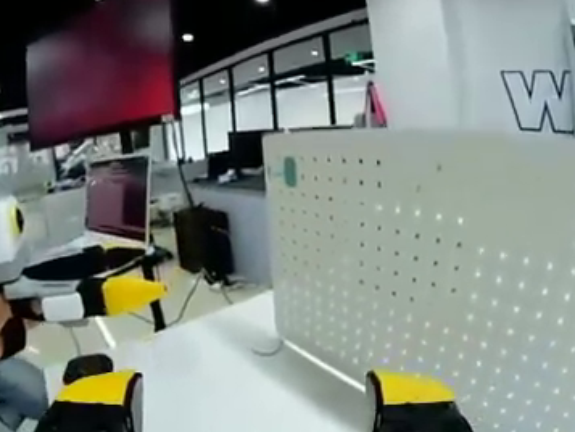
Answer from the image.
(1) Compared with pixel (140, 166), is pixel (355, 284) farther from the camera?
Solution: no
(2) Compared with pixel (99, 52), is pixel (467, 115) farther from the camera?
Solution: yes
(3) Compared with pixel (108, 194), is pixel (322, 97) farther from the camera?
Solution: yes
